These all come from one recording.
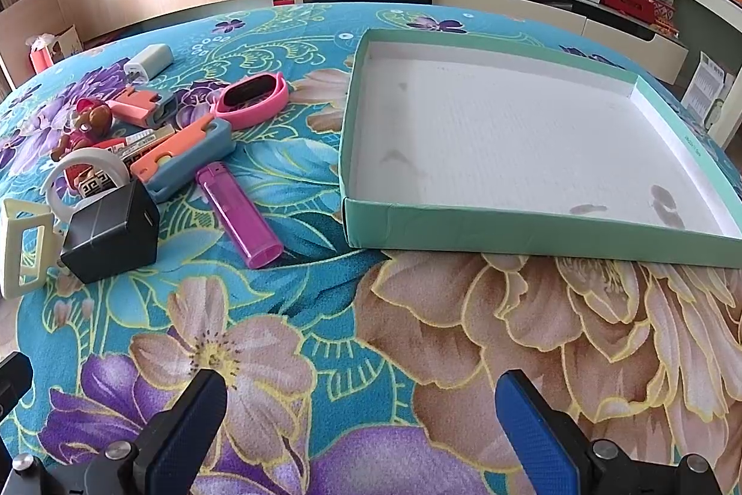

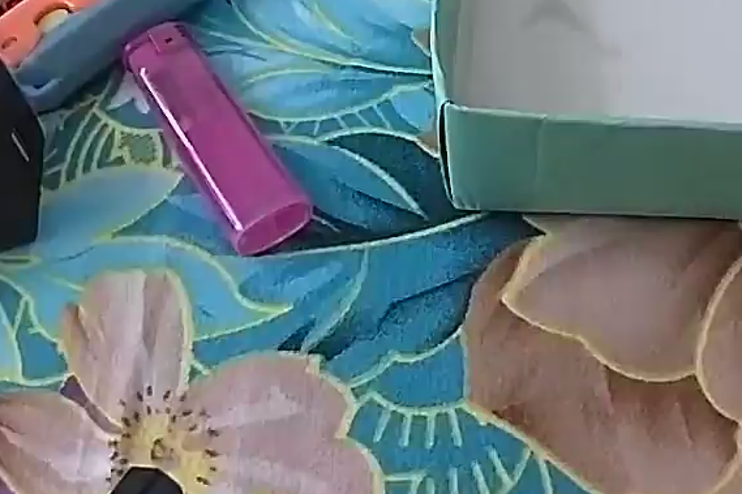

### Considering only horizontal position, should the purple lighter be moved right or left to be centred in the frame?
Right.

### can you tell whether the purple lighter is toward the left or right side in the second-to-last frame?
Left.

